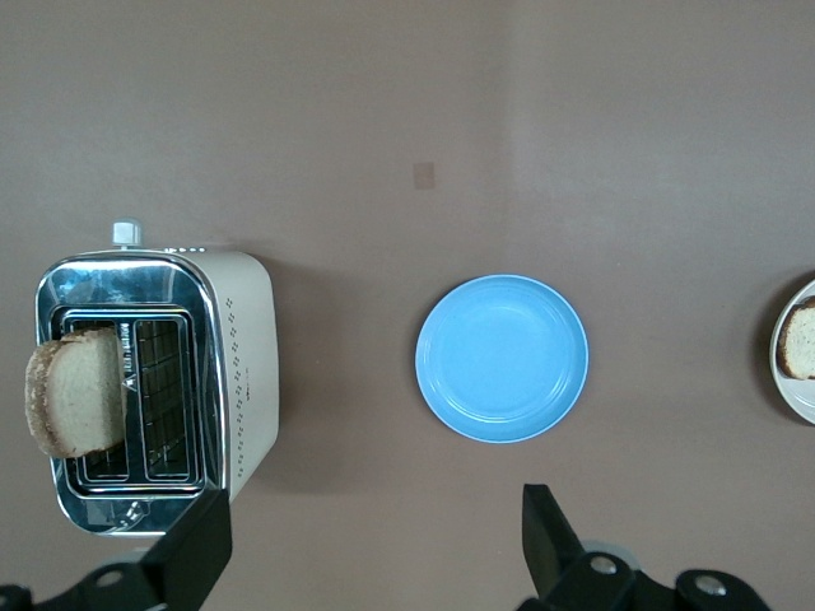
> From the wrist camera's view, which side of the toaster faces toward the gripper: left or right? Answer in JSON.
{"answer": "right"}
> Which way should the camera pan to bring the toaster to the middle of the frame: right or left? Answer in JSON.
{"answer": "left"}
